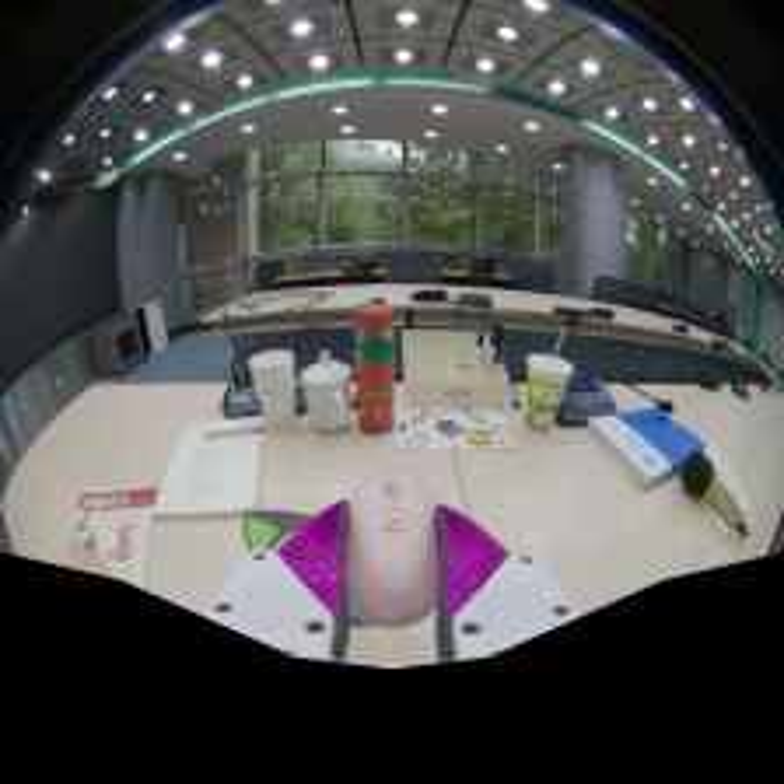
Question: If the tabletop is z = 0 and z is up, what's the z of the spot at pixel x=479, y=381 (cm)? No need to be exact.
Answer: 5 centimeters

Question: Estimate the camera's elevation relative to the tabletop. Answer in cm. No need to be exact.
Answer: 32 centimeters

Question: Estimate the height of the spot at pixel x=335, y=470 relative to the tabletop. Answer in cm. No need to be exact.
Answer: 0 centimeters

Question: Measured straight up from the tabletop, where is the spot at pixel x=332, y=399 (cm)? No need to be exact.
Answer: 8 centimeters

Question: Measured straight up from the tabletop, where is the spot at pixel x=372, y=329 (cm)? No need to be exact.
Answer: 19 centimeters

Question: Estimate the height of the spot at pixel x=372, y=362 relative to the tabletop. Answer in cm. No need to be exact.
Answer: 14 centimeters

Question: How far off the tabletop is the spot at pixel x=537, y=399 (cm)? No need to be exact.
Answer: 7 centimeters

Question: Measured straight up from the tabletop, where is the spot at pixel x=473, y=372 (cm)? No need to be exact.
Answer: 6 centimeters

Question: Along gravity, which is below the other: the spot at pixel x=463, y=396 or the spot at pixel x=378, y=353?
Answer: The spot at pixel x=463, y=396

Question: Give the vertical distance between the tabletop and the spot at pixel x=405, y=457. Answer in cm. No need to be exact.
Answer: 0 centimeters

